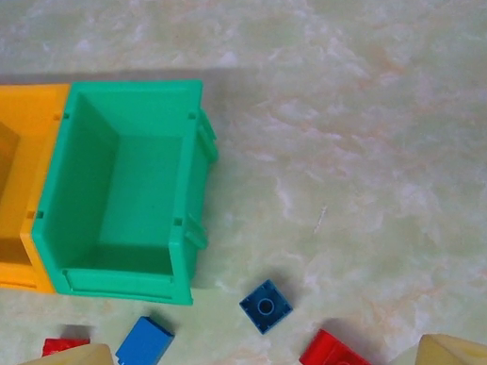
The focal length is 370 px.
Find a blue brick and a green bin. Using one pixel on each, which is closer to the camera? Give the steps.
Blue brick: pixel (148, 340), depth ≈ 30.8 cm
Green bin: pixel (119, 231), depth ≈ 35.4 cm
Compare the depths: 30.8 < 35.4
Answer: blue brick
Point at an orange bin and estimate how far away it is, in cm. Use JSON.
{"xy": [6, 126], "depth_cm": 38.5}
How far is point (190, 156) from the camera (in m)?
0.284
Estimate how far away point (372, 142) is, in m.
0.353
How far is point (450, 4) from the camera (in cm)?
39.0
